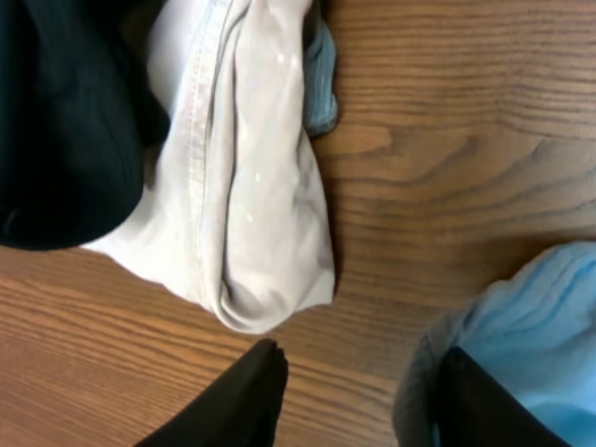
The side of the gripper that the black garment seen at (49, 116) is on is the left.
In this image, the depth of the black garment seen at (49, 116) is roughly 15.2 cm.
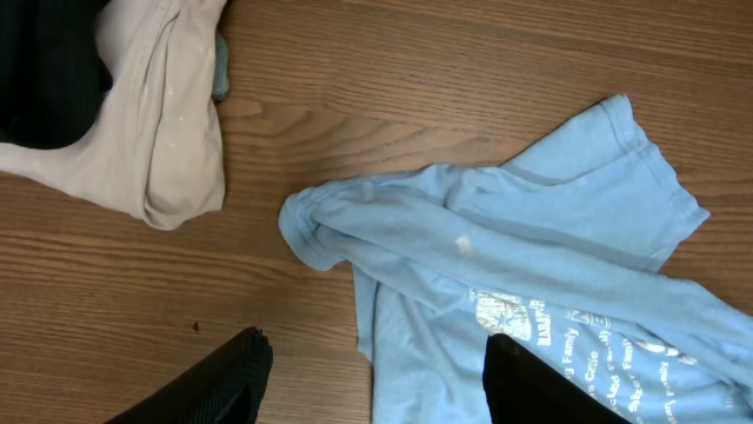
The side of the gripper that the blue shirt seen at (519, 249) is on is the right.
In this image, the depth of the black garment seen at (55, 80) is roughly 21.2 cm.
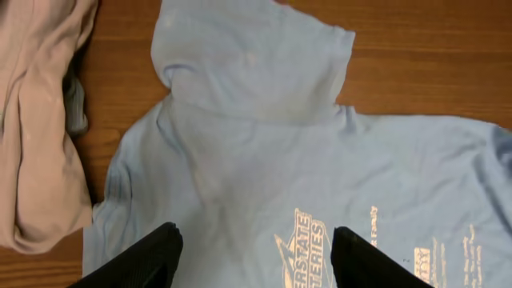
The side of the gripper that the pale garment seen at (45, 25) is on is the left.
In this image, the depth of the pale garment seen at (45, 25) is roughly 19.4 cm.
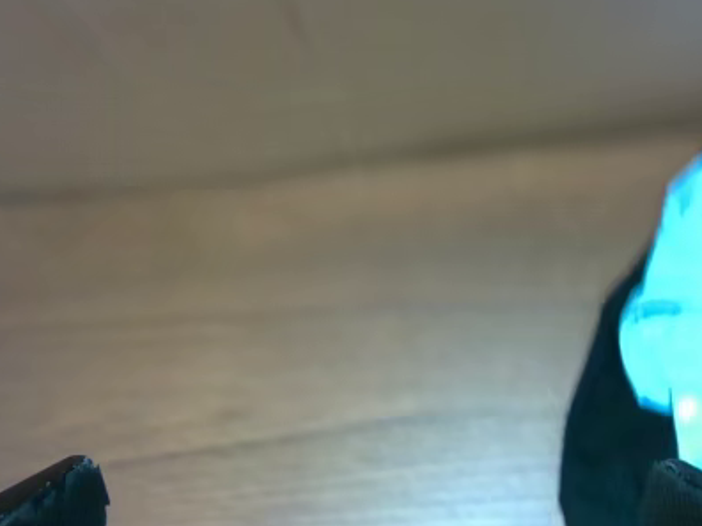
The side of the gripper that the black garment seen at (619, 438) is on is the right.
In this image, the depth of the black garment seen at (619, 438) is roughly 39.1 cm.
